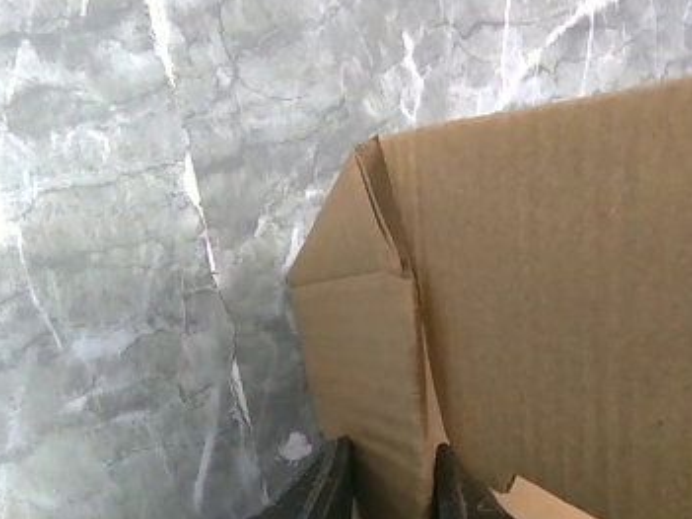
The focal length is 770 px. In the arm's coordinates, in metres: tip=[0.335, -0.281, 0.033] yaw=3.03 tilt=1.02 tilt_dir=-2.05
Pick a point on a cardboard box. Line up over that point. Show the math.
Cardboard box: pixel (643, 295)
Spot straight below the gripper: (355, 452)
Offset right in the picture ≈ 0.004 m
Offset up in the picture ≈ 0.026 m
Picture right, in the arm's axes = (cos(yaw), sin(yaw)) = (cos(3.03), sin(3.03)) = (-0.994, 0.111)
Picture up, in the arm's axes = (-sin(yaw), cos(yaw)) = (-0.111, -0.994)
Move = offset right · picture right + offset up · picture up = 0.004 · (-0.994, 0.111) + 0.026 · (-0.111, -0.994) = (-0.007, -0.025) m
New position = tip + move = (0.335, -0.281) + (-0.007, -0.025) = (0.328, -0.306) m
Distance to move = √((-0.007)² + (-0.025)²) = 0.026 m
Already lined up (within 0.02 m)? 0.026 ≥ 0.02, so no
